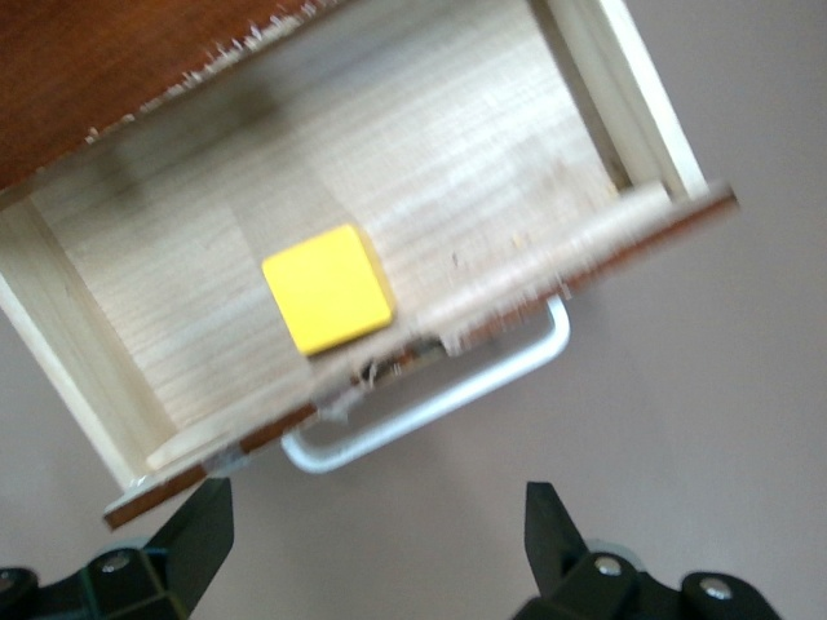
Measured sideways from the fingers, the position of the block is three centimetres to the left.
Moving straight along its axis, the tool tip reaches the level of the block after eight centimetres.
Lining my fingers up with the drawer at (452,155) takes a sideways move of three centimetres to the right.
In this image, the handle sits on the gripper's right.
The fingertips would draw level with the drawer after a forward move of thirteen centimetres.
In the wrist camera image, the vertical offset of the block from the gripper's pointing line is six centimetres up.
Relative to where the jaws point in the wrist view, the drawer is thirteen centimetres up.
